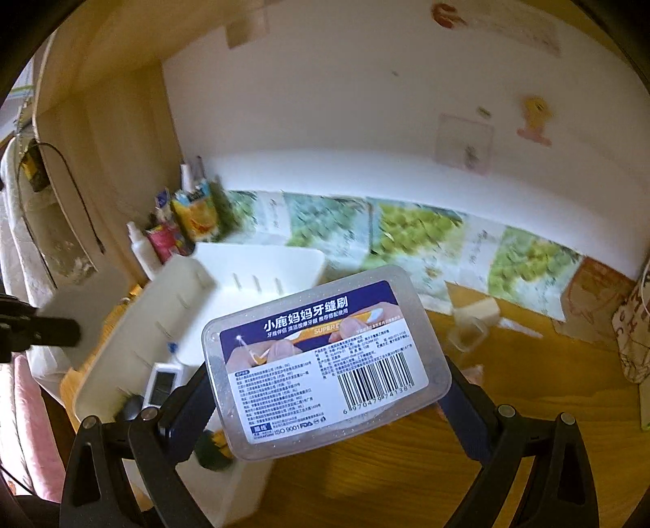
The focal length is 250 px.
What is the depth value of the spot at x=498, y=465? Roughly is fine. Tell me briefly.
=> Estimated at 0.04 metres.
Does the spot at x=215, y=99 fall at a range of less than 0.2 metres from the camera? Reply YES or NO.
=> NO
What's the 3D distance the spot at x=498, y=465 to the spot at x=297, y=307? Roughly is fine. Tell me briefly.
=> About 0.09 metres apart.
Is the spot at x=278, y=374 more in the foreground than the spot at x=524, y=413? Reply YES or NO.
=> YES
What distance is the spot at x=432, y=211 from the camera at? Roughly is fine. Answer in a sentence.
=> Its depth is about 0.33 metres.
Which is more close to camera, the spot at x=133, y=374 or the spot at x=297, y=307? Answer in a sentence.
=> That would be the spot at x=297, y=307.
